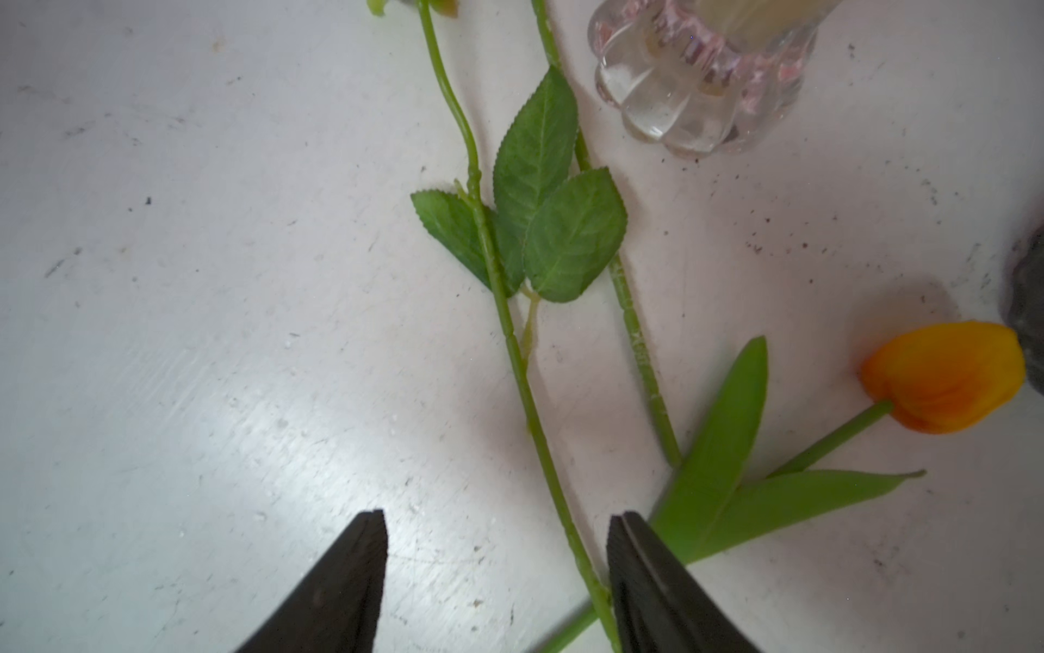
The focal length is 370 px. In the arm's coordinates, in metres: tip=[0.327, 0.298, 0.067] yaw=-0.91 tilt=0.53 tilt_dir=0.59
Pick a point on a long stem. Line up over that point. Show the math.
Long stem: pixel (600, 595)
Going straight down, the gripper lands at: (500, 465)
Error right in the picture ~ 0.041 m
Error up in the picture ~ -0.048 m
Picture right, in the arm's axes = (cos(yaw), sin(yaw)) = (cos(-0.91), sin(-0.91)) = (0.614, -0.790)
Picture up, in the arm's axes = (-sin(yaw), cos(yaw)) = (0.790, 0.614)
Move = error right * picture right + error up * picture up = 0.041 * (0.614, -0.790) + (-0.048) * (0.790, 0.614) = (-0.013, -0.062) m
Goal = tip + move = (0.327, 0.298) + (-0.013, -0.062) = (0.314, 0.236) m
Length of the move = sqrt((-0.013)**2 + (-0.062)**2) = 0.063 m
Lined up already (within 0.02 m)? 0.063 >= 0.02, so no
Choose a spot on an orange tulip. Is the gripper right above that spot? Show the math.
Orange tulip: pixel (922, 373)
Going straight down, the gripper lands at: (500, 465)
Error right in the picture ~ 0.155 m
Error up in the picture ~ 0.038 m
Picture right, in the arm's axes = (cos(yaw), sin(yaw)) = (cos(-0.91), sin(-0.91)) = (0.614, -0.790)
Picture up, in the arm's axes = (-sin(yaw), cos(yaw)) = (0.790, 0.614)
Move = error right * picture right + error up * picture up = 0.155 * (0.614, -0.790) + 0.038 * (0.790, 0.614) = (0.125, -0.099) m
Goal = tip + move = (0.327, 0.298) + (0.125, -0.099) = (0.452, 0.199) m
Length of the move = sqrt(0.125**2 + (-0.099)**2) = 0.159 m
Lined up (within 0.02 m)? 0.159 >= 0.02, so no
